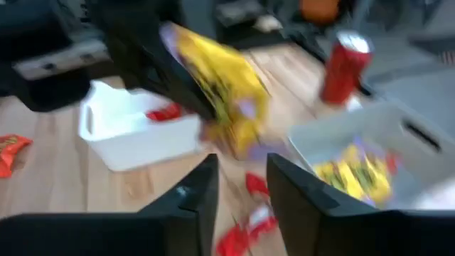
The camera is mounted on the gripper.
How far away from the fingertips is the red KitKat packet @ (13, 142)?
I'd put it at 0.418 m.
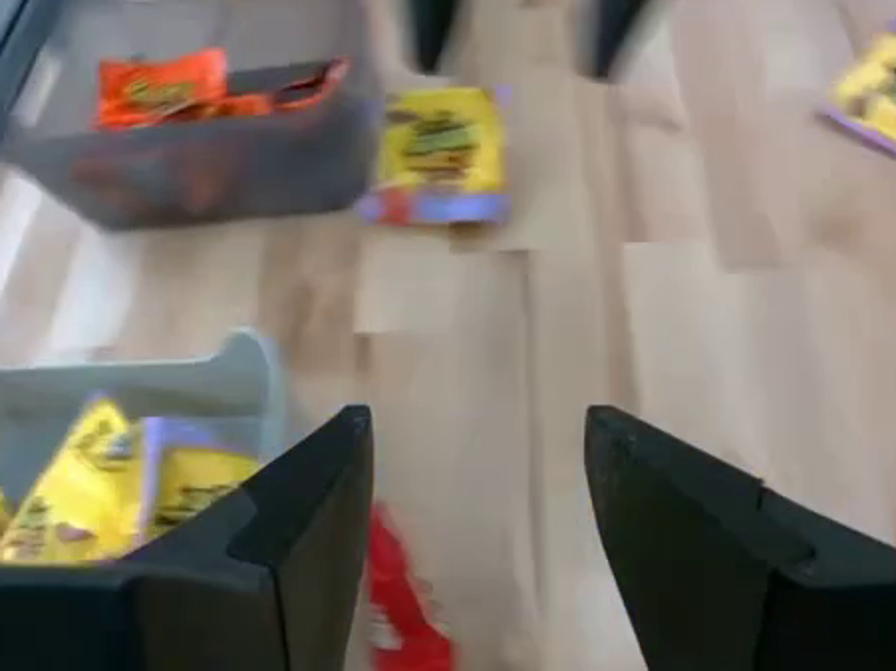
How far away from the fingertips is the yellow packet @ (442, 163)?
I'd put it at 0.252 m.
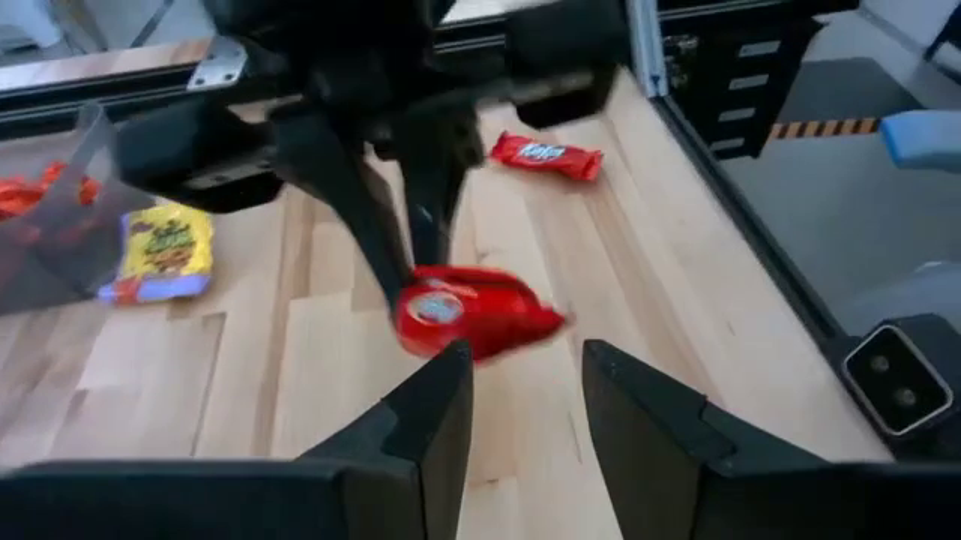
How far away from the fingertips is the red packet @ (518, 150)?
I'd put it at 0.308 m.
